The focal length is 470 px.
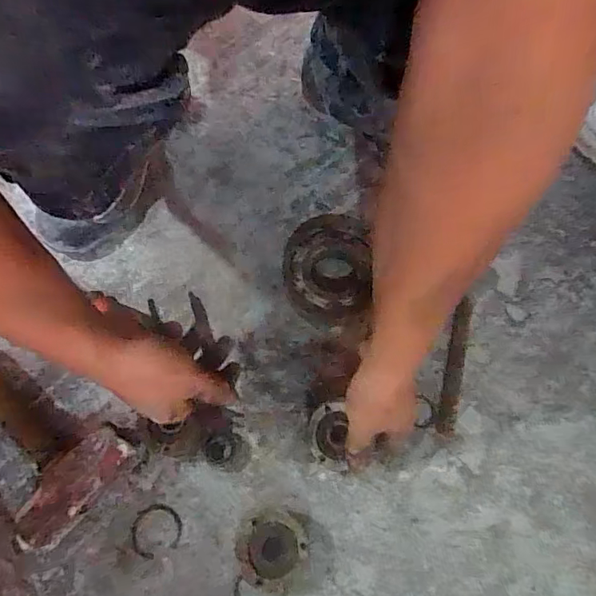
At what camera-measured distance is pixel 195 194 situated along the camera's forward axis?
1.954ft

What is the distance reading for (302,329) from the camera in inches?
21.15

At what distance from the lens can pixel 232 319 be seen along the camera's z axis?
1.778 feet

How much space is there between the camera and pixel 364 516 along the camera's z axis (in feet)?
1.553

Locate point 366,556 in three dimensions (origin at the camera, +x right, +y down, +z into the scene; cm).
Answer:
(6.7, 25.2, 46.2)

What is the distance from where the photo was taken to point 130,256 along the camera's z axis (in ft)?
1.872

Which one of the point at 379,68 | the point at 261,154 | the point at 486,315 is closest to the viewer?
the point at 379,68

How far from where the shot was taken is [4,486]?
473mm

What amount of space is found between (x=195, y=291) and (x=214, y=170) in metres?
0.166

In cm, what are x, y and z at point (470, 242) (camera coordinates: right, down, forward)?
(10.1, -3.3, 27.8)

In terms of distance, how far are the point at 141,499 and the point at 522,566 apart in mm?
379

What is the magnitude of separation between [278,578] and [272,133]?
513 mm

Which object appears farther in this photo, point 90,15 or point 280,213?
point 280,213

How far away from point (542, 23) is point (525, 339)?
0.409 m

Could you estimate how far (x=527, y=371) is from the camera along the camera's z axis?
0.527 metres

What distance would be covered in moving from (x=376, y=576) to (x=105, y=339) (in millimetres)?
343

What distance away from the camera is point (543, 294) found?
560 millimetres

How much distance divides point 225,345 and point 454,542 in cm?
29.7

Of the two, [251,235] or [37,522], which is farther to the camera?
[251,235]

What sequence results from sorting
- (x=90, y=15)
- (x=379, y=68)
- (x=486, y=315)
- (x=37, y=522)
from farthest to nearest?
(x=486, y=315), (x=37, y=522), (x=379, y=68), (x=90, y=15)

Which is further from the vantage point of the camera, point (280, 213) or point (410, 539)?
point (280, 213)

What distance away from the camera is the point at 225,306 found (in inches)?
21.50

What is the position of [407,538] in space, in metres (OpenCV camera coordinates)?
(0.108, 0.237, 0.467)
